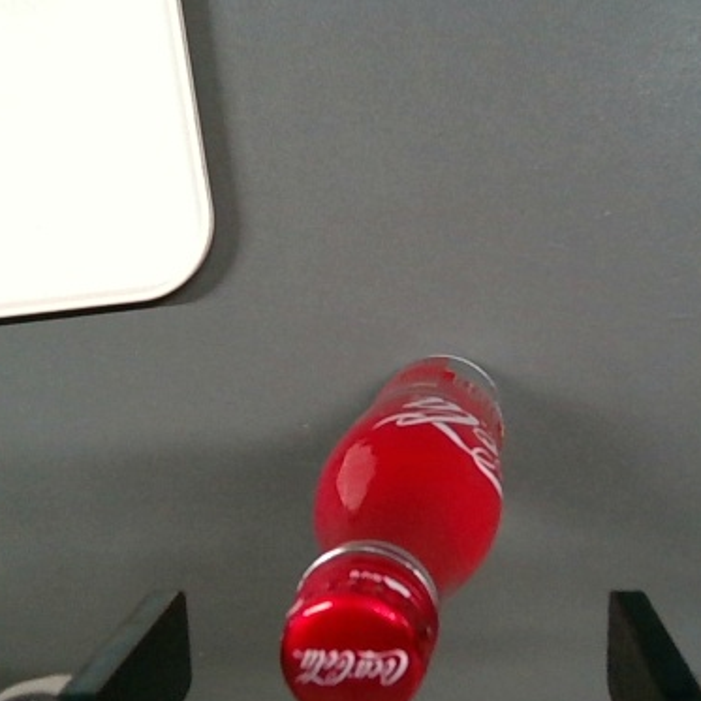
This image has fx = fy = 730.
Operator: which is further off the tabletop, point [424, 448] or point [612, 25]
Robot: Point [424, 448].
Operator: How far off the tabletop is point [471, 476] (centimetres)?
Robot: 11.8 cm.
